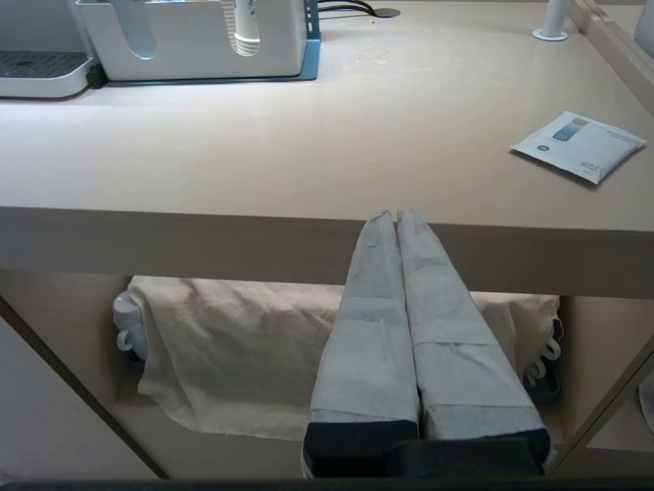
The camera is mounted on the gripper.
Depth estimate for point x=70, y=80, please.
61.7 centimetres
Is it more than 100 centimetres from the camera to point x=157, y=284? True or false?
false
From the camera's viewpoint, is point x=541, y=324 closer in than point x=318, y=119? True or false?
false
